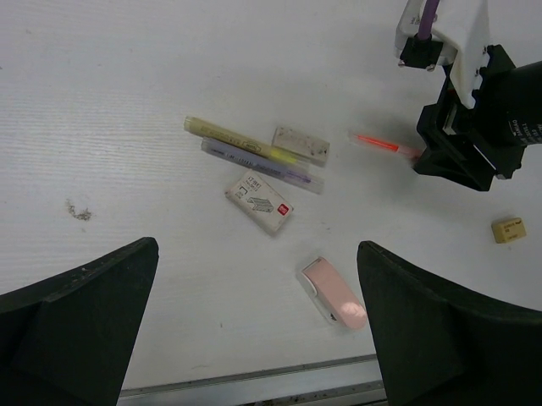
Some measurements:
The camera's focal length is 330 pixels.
If the yellow stick located at column 238, row 139 were moved slightly leftward in the frame, would it get farther from the pink eraser located at column 334, row 292 in the image?
Answer:
yes
Interpolating halfway from the tan cube located at column 508, row 229 toward the yellow stick located at column 238, row 139, is the new point to the left or right of where you started?
Answer:
left
Suppose the robot picks up the pink eraser located at column 334, row 292, then the tan cube located at column 508, row 229. Which way does its hand move between the picks, left or right?
Answer:
right
